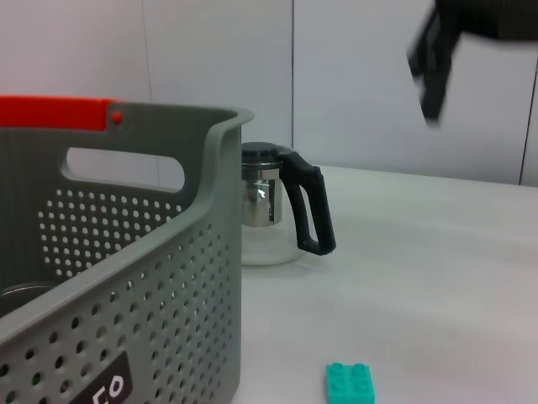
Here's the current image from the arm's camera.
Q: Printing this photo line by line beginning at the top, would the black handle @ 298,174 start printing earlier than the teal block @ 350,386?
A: yes
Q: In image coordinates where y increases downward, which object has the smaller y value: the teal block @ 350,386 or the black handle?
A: the black handle
